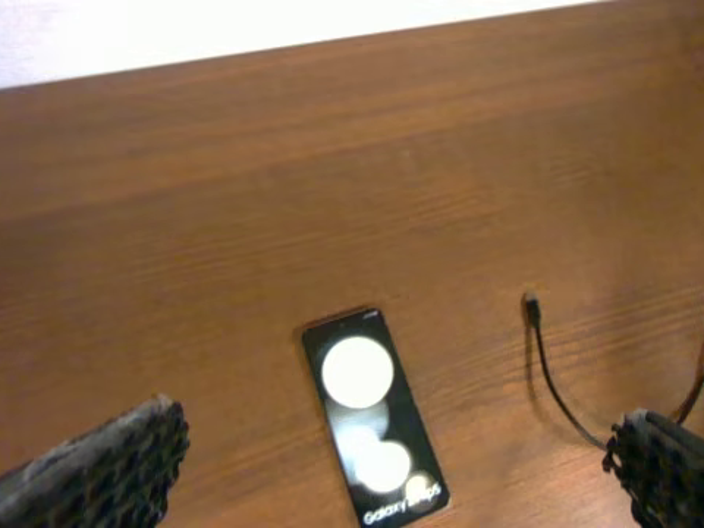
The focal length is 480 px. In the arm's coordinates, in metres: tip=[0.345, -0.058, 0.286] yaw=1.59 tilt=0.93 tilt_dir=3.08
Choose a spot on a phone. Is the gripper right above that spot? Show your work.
Phone: at (395, 478)
Spot straight below the gripper: (368, 484)
Error right in the image ≈ 0.020 m
Error up in the image ≈ 0.005 m
Image right, in the arm's axes = (cos(yaw), sin(yaw)) = (cos(1.59), sin(1.59)) = (-0.019, 1.000)
Image up, in the arm's axes = (-sin(yaw), cos(yaw)) = (-1.000, -0.019)
Move = error right * image right + error up * image up = 0.020 * (-0.019, 1.000) + 0.005 * (-1.000, -0.019) = (-0.005, 0.020) m
New position = tip + move = (0.345, -0.058) + (-0.005, 0.020) = (0.340, -0.038) m
Distance to move = sqrt((-0.005)^2 + 0.020^2) = 0.021 m
Lined up (within 0.02 m)? 0.021 >= 0.02, so no
